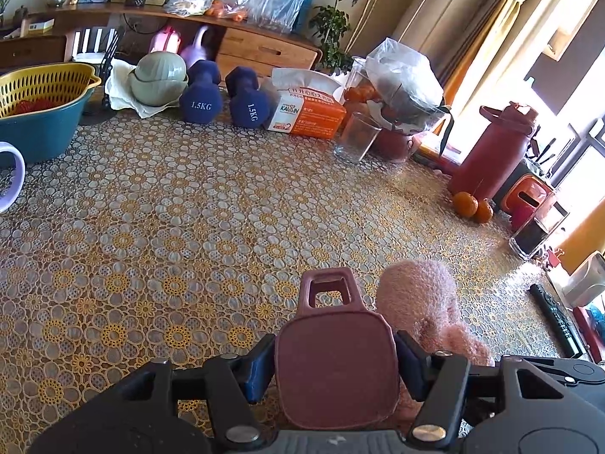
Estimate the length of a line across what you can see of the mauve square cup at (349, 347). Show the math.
Real size ≈ 4.7 cm
Edges: (275, 354), (394, 343)
Size in the image = √((394 − 275)² + (354 − 343)²) = 120 px
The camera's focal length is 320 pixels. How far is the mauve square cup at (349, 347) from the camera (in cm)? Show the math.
Depth = focal length × real size / size in the image = 320 × 4.7 / 120 = 12.5 cm
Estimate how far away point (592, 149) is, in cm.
210.3
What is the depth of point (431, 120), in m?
0.57
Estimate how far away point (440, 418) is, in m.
0.06
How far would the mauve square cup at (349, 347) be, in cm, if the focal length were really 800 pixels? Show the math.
Depth = focal length × real size / size in the image = 800 × 4.7 / 120 = 31.3 cm
